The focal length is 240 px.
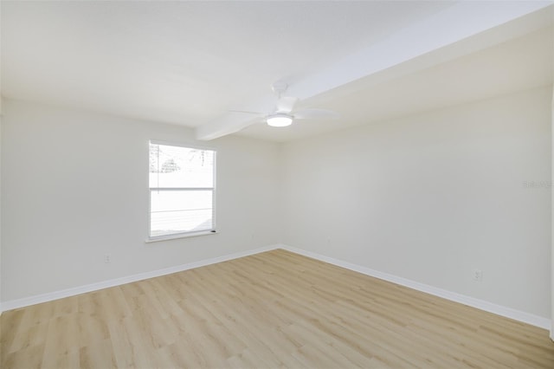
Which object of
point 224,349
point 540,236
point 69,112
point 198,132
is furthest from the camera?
point 198,132

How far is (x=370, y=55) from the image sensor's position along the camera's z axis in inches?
76.9

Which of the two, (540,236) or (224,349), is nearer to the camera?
(224,349)

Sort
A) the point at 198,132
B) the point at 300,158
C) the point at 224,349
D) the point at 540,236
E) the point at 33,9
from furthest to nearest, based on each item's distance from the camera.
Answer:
the point at 300,158 > the point at 198,132 > the point at 540,236 > the point at 224,349 > the point at 33,9

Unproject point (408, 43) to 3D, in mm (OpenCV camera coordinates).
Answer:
(927, -995, 1725)

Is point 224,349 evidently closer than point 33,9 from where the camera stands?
No

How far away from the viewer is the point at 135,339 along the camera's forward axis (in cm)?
241

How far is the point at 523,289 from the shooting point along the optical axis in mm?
2771

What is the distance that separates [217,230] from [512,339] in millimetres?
4357

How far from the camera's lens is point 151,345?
2324 millimetres

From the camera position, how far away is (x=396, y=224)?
12.7ft

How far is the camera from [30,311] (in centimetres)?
296

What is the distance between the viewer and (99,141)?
365 cm

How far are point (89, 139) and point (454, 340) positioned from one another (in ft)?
16.9

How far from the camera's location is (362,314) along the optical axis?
289 centimetres

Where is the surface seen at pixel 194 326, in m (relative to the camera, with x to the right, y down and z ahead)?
(-0.90, 1.54, 2.65)

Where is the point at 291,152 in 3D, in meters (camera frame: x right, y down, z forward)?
(0.34, -0.77, 5.81)

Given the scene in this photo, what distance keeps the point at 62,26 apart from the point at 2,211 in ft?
8.75

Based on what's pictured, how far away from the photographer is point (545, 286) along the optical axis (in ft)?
8.66

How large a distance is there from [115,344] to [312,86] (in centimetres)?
313

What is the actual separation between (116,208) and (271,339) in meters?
3.03

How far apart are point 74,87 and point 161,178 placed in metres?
1.84

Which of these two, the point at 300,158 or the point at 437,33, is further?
the point at 300,158
